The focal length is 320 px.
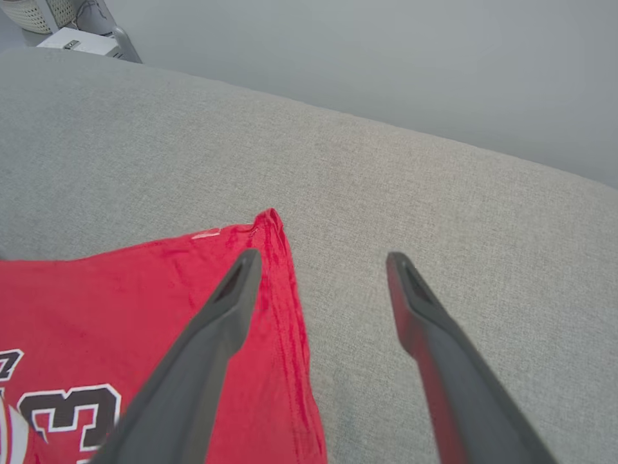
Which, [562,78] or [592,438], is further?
[562,78]

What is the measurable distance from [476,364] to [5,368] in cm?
33.6

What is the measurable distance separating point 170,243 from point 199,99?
23.0cm

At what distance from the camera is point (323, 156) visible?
371 mm

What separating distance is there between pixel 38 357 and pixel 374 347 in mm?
272

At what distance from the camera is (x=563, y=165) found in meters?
0.50

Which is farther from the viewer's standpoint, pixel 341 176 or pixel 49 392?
pixel 341 176

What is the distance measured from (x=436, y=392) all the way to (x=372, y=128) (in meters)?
0.38

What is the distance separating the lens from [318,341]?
26.7 centimetres

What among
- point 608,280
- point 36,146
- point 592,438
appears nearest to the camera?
point 592,438

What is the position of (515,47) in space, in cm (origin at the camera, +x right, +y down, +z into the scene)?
(27.2, -24.2, 40.2)

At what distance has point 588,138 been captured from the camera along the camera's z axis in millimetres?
450

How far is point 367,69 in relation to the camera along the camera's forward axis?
1.750ft

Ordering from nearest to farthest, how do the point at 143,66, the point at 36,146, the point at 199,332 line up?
1. the point at 199,332
2. the point at 36,146
3. the point at 143,66

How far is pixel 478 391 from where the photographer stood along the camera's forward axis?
62 millimetres

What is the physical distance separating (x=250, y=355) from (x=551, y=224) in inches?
12.95

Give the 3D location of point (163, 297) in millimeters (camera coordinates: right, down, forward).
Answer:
(-131, 59, 285)

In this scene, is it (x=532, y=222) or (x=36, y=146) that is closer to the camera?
(x=532, y=222)

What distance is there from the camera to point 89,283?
28.8cm

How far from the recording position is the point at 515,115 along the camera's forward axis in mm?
477

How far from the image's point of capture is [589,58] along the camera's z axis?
1.216ft

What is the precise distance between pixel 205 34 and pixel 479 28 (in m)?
0.52

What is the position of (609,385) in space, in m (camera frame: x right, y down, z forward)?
(0.252, 0.128, 0.252)
